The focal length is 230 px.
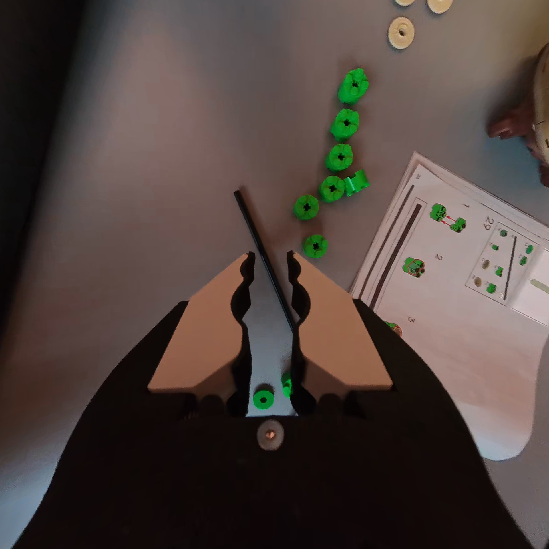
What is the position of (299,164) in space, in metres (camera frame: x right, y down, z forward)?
(0.017, -0.075, 0.157)

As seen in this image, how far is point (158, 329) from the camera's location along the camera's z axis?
8.2 cm

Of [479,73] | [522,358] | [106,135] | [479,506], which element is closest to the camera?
[479,506]

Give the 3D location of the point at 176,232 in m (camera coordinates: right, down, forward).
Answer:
(-0.065, -0.028, 0.154)

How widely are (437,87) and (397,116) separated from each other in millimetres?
34

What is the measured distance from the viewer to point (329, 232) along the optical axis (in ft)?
0.543

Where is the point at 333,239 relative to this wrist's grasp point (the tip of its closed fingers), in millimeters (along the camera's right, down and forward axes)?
(44, -12, 13)

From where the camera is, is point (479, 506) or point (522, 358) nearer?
point (479, 506)

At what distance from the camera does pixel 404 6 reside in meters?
0.151

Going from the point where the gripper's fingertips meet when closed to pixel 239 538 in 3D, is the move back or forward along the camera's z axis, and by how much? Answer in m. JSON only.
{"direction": "back", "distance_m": 0.116}

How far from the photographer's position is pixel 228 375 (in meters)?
0.068

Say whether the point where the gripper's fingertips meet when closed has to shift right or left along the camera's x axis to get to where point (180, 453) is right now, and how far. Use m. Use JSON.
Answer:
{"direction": "left", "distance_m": 0.018}

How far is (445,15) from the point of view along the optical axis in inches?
6.10

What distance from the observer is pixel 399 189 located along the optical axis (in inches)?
6.55

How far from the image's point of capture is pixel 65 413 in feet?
0.527

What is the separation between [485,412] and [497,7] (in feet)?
0.952

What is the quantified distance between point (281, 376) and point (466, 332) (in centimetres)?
15.2

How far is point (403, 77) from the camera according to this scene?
0.157 metres

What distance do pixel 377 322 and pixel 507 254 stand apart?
0.588 feet

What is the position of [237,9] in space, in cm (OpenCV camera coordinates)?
(-2.3, -16.3, 14.1)

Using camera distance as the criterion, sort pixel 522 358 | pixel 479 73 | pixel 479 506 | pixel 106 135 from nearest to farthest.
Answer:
pixel 479 506 < pixel 106 135 < pixel 479 73 < pixel 522 358

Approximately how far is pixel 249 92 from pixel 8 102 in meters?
0.126

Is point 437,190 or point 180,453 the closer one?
point 180,453

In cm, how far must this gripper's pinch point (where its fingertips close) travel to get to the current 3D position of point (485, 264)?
17.0

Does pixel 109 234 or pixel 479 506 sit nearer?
pixel 479 506

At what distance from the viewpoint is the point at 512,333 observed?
19.0 cm

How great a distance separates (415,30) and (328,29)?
0.060 meters
